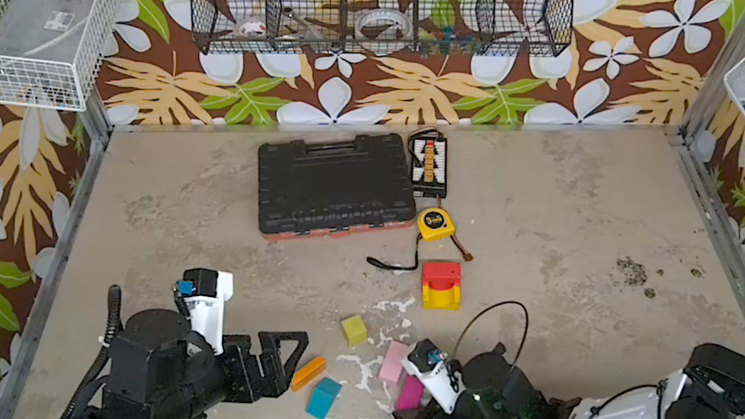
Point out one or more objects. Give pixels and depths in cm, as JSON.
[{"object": "small black bit holder", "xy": [428, 155], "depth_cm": 116.1}, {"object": "white wire basket", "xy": [31, 22], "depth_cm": 87.3}, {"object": "black tool case", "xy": [362, 185], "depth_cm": 108.8}, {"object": "lime cube block", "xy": [353, 327], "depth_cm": 93.5}, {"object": "yellow tape measure", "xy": [435, 223], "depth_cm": 104.9}, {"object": "orange bar block", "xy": [315, 369], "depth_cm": 89.5}]
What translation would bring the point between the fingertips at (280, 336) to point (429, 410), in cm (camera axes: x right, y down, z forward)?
18.4, 10.5, 4.8
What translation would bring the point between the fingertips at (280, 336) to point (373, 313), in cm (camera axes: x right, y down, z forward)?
11.4, 1.8, 23.4
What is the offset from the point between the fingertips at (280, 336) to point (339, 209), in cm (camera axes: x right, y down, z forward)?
5.9, -14.6, 28.6
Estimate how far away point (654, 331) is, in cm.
96.2
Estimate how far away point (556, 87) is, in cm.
118.9
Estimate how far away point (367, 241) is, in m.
1.048
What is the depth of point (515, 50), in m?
1.111
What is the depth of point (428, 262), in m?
1.024
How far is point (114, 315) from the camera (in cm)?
54.7
